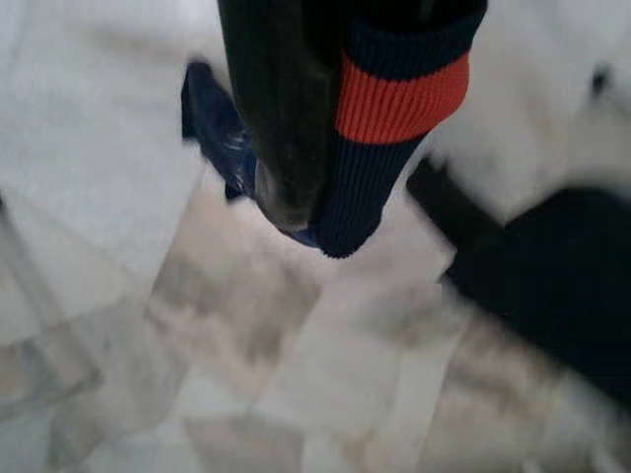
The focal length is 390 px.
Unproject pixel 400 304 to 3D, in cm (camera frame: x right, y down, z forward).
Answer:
(17.8, 13.1, 83.4)

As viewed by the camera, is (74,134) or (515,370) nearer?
(74,134)

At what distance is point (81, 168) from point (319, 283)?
46.8 centimetres

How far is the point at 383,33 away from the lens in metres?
0.06

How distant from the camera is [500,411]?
3.206ft

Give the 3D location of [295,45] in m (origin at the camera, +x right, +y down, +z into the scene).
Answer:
(-0.003, -0.032, 0.064)

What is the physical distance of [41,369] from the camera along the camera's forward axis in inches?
32.69

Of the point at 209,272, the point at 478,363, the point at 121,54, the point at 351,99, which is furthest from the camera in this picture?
the point at 478,363

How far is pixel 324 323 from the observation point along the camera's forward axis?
83.5 cm

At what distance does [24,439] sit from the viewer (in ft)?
2.92

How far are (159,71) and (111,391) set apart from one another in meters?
0.67

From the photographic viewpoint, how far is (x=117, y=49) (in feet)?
1.95

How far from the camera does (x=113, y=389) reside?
0.86m

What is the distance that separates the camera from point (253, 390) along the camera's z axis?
88.7 cm

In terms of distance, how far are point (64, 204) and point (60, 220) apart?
3.2 centimetres

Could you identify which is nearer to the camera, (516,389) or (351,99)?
(351,99)

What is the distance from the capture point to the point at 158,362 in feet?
2.74

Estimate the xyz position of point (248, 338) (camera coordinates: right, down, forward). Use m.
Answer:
(-0.141, 0.200, 0.829)

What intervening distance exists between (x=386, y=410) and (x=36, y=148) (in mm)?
889

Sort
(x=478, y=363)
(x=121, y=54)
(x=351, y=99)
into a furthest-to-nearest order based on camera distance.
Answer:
1. (x=478, y=363)
2. (x=121, y=54)
3. (x=351, y=99)

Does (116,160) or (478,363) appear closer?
(116,160)

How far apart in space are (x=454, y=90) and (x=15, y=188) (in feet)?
2.62

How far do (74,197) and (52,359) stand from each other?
0.38 m
